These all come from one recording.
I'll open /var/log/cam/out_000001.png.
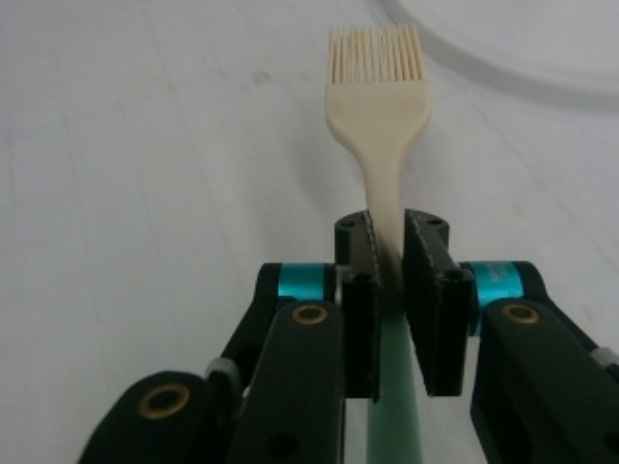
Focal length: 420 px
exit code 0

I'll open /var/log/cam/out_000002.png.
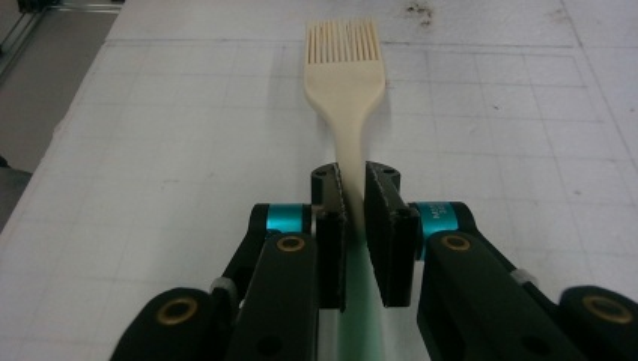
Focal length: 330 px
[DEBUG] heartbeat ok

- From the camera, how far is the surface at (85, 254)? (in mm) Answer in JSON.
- {"result_mm": 117}
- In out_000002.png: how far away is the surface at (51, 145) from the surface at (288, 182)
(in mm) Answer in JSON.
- {"result_mm": 106}
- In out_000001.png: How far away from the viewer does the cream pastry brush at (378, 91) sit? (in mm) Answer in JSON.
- {"result_mm": 120}
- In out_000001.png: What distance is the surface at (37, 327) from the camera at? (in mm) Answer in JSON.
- {"result_mm": 145}
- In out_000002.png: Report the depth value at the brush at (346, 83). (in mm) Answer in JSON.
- {"result_mm": 119}
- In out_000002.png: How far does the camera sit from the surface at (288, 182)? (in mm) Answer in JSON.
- {"result_mm": 129}
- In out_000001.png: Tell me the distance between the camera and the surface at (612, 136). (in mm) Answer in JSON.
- {"result_mm": 163}
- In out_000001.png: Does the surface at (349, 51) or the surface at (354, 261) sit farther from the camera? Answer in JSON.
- {"result": "surface at (349, 51)"}
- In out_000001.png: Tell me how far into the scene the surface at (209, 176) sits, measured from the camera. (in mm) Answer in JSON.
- {"result_mm": 170}
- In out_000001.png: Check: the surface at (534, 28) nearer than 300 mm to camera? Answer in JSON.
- {"result": true}
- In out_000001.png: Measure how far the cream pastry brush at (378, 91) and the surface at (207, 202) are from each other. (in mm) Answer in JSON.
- {"result_mm": 78}
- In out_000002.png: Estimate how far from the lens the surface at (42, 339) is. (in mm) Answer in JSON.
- {"result_mm": 105}
